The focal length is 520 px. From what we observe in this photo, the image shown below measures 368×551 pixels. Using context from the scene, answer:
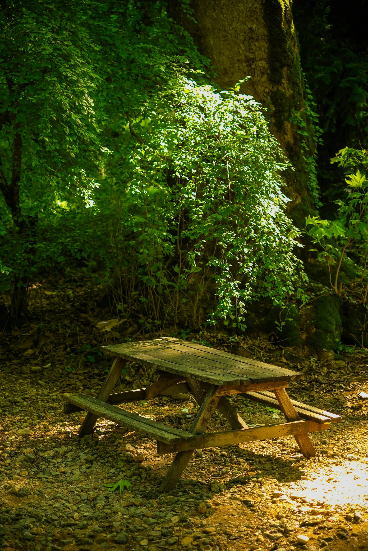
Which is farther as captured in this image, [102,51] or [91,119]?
[102,51]

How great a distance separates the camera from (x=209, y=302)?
7074mm

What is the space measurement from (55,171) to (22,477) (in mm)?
2823

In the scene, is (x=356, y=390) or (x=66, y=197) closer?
(x=356, y=390)

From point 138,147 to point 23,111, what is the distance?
1.34 metres

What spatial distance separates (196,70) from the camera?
6.40 metres

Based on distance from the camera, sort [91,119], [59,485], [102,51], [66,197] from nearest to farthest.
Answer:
[59,485] → [91,119] → [102,51] → [66,197]

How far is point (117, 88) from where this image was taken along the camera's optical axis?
600 cm

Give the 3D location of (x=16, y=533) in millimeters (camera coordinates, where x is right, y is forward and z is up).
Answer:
(-957, 2970, -1474)

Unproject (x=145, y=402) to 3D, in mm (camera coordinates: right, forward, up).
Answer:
(-418, 5698, -1387)

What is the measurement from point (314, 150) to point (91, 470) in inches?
246

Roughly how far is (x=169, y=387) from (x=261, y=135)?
283 cm

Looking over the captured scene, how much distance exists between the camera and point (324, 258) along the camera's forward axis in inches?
284

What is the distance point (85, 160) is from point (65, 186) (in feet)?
2.04

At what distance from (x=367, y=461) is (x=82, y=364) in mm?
3789

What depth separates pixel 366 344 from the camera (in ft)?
24.3

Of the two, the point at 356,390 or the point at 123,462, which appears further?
the point at 356,390

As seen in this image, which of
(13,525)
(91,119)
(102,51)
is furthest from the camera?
(102,51)

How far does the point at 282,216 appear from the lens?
552 cm

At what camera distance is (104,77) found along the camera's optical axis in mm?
5856

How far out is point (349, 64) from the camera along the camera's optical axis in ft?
30.9

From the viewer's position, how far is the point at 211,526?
3.15 meters

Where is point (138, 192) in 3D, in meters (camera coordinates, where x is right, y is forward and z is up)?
(-0.47, 5.40, 0.86)
